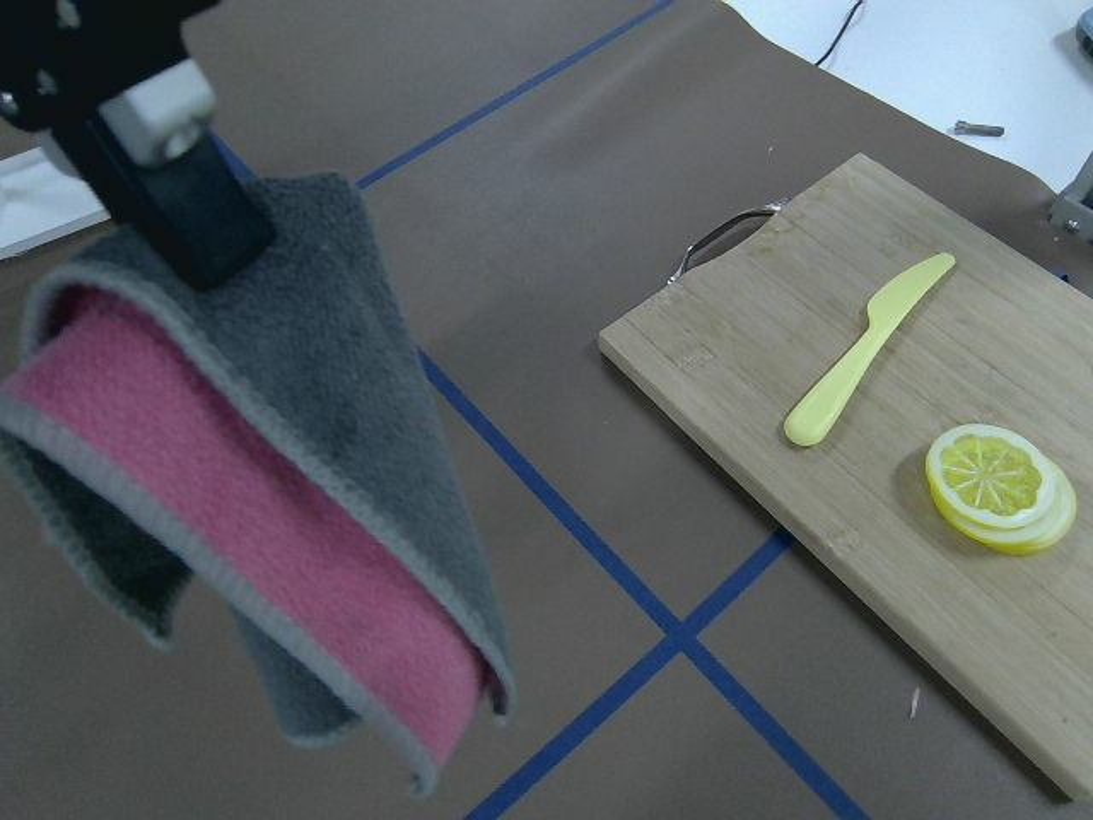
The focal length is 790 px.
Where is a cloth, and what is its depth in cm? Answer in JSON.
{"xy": [236, 434], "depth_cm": 16.8}
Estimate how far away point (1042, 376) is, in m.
0.444
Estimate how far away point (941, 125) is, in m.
0.732
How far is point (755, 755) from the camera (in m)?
0.366
